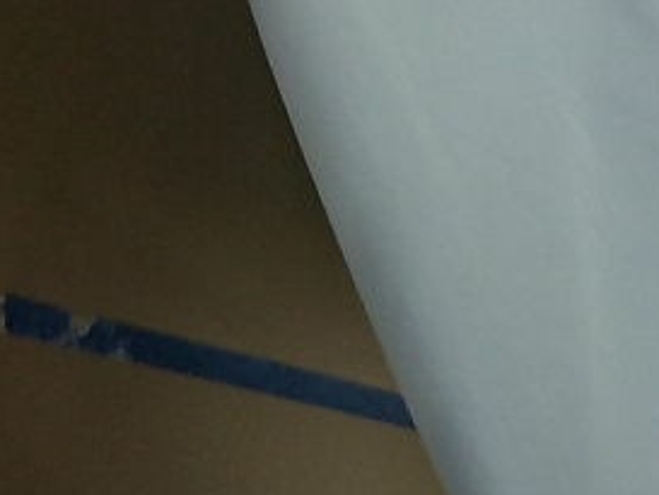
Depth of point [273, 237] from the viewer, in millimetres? Roughly 343 millimetres
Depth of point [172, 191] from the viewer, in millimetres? Roughly 332 millimetres
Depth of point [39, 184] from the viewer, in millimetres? Roughly 321 millimetres
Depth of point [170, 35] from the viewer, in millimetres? Roughly 328 millimetres
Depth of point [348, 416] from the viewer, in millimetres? Roughly 356 millimetres
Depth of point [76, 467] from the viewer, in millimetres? Roughly 331 millimetres
